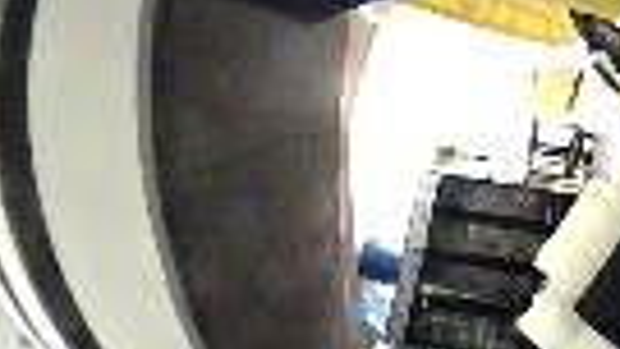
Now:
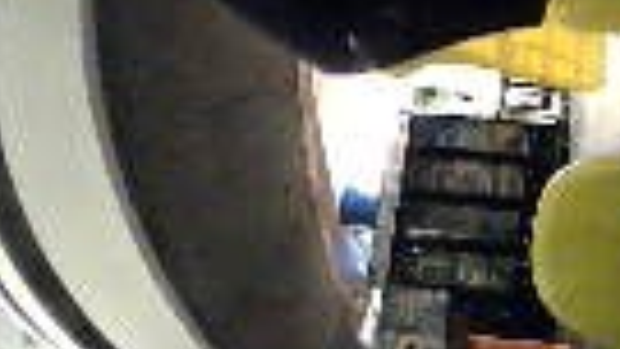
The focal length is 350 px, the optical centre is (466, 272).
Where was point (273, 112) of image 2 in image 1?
[313, 158]
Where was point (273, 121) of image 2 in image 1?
[312, 167]
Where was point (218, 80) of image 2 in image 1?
[266, 119]
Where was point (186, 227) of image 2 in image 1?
[215, 264]
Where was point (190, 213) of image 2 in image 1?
[222, 250]
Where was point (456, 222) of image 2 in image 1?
[475, 285]
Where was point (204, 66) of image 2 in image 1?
[255, 102]
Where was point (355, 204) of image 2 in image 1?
[376, 256]
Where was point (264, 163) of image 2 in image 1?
[298, 207]
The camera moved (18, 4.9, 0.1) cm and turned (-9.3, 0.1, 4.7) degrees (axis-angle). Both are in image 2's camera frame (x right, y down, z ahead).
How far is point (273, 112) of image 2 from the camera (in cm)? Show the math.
In image 1: (313, 158)
Lens distortion: too large to triangulate
Depth by eye ~ 194.4 cm
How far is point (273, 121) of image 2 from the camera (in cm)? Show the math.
In image 1: (312, 167)
Lens distortion: too large to triangulate
Depth by eye ~ 196.8 cm
